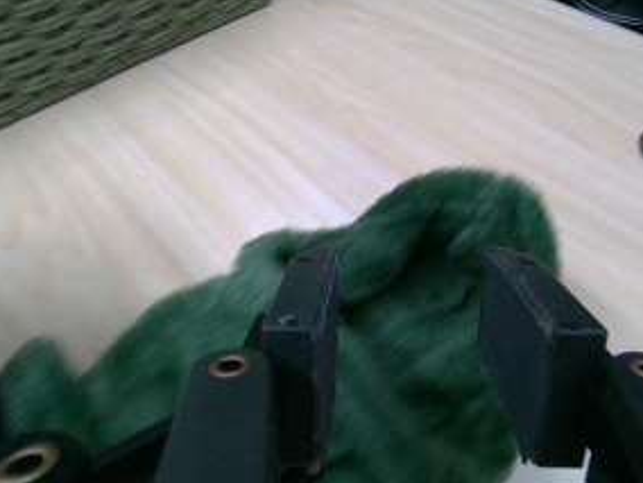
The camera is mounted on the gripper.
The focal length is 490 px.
Between the green fleece seen at (426,273) and the spot at pixel (105,314), the object deeper in the scene is the spot at pixel (105,314).
The 3D distance between the spot at pixel (105,314) and the green fleece seen at (426,273) comes to 14.2 cm.
Between the spot at pixel (1,252) and the spot at pixel (361,5), the greater distance from the camera belongs to the spot at pixel (361,5).
In camera coordinates, the spot at pixel (438,307) has a depth of 17.4 cm.
The camera's distance to the spot at pixel (213,5) comes out to 34.3 cm.
